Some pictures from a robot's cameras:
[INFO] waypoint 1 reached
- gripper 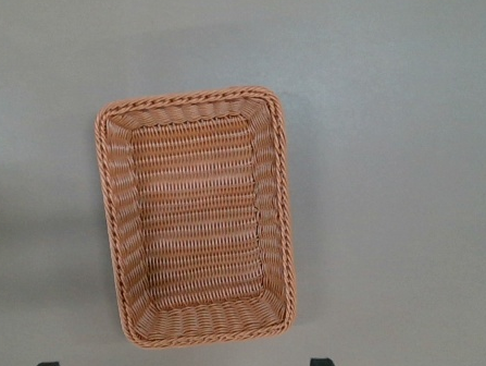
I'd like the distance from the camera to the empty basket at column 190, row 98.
54.7 centimetres
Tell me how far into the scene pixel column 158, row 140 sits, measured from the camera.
59.9 centimetres
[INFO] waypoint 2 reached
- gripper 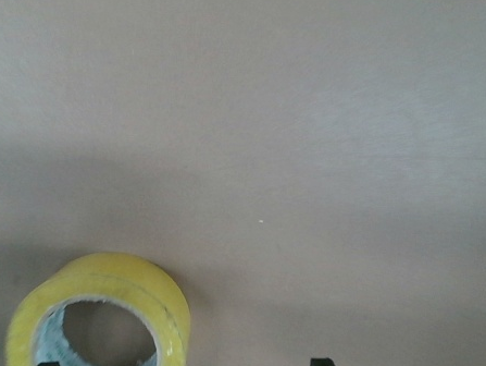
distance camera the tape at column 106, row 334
29.2 centimetres
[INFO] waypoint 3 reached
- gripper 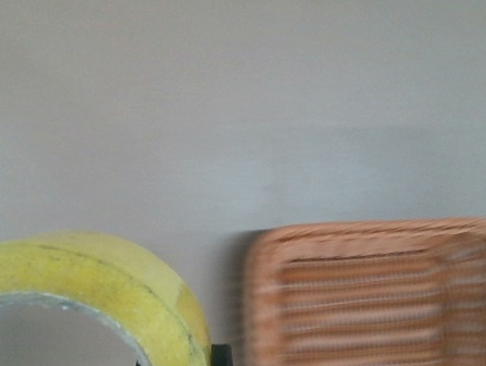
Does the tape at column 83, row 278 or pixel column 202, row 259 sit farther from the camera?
pixel column 202, row 259
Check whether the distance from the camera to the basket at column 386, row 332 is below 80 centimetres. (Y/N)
Y
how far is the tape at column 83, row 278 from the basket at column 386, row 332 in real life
37.6 centimetres
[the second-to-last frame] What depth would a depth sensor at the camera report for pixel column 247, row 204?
29.0 centimetres
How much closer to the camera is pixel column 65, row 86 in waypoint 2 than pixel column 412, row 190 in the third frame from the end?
35.5 centimetres
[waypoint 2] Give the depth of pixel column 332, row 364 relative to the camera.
14.1 centimetres
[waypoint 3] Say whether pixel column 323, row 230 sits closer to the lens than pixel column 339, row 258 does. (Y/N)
Y
